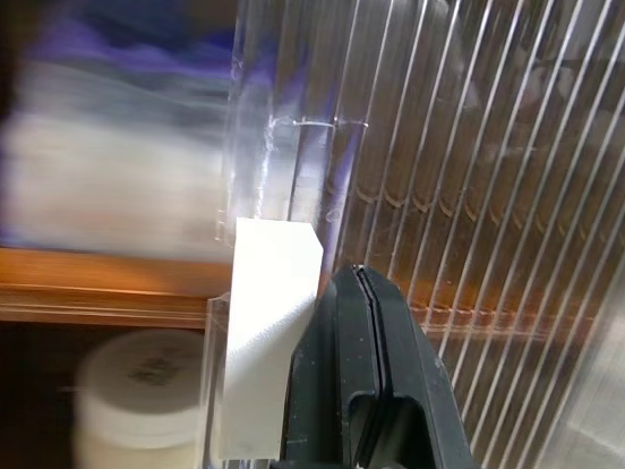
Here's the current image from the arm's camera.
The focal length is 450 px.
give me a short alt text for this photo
black gripper beside a white tab on a clear ribbed panel
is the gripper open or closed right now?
it looks closed.
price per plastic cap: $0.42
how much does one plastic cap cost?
$0.42 each
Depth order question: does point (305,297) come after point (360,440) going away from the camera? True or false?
true
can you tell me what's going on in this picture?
a dark gripper is up against a white tab on a clear ribbed panel, with a wooden shelf and some blurry items behind it.
